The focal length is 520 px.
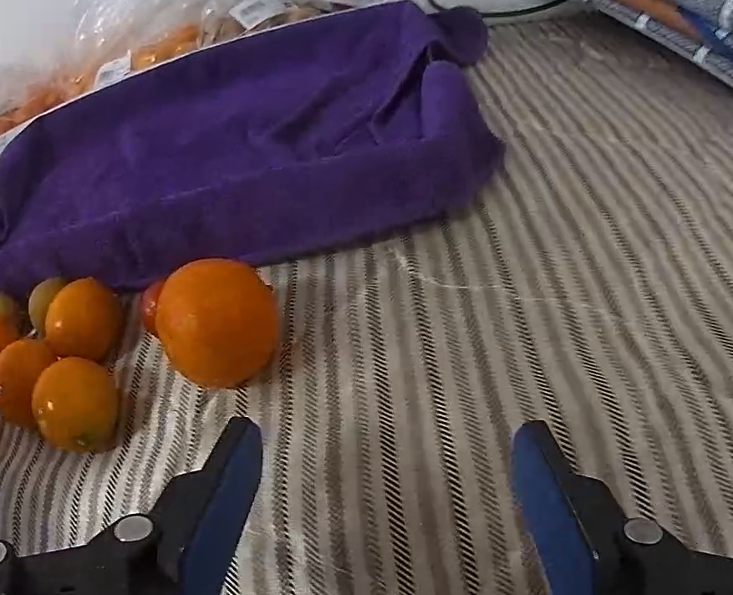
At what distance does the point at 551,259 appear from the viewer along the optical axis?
174 mm

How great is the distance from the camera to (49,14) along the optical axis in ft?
1.441

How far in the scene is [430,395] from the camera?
5.89 inches

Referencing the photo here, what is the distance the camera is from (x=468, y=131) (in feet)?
0.637

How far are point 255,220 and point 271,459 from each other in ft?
0.300

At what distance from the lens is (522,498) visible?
0.099m

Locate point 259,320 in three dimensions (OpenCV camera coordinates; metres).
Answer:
(-0.033, 0.007, 0.156)

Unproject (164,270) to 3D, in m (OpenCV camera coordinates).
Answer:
(-0.087, -0.012, 0.208)

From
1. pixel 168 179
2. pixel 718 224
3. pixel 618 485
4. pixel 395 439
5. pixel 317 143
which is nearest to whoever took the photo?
pixel 618 485

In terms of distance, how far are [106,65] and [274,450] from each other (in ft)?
1.486

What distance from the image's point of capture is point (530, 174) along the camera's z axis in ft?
0.685

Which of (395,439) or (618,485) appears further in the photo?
(395,439)

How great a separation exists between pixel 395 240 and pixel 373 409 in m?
0.075

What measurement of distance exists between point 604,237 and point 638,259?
1.6cm

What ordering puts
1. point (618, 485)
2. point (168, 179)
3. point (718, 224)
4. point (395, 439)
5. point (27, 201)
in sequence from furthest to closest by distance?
point (27, 201), point (168, 179), point (718, 224), point (395, 439), point (618, 485)

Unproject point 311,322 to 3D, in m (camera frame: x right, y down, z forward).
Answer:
(-0.019, 0.009, 0.181)

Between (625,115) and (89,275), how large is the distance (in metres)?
0.273

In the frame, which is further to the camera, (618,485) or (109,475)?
(109,475)

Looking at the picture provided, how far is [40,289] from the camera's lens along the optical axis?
205 mm

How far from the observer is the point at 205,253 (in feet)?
0.665

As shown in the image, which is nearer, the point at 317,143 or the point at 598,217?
the point at 598,217

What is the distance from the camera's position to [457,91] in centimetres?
20.6
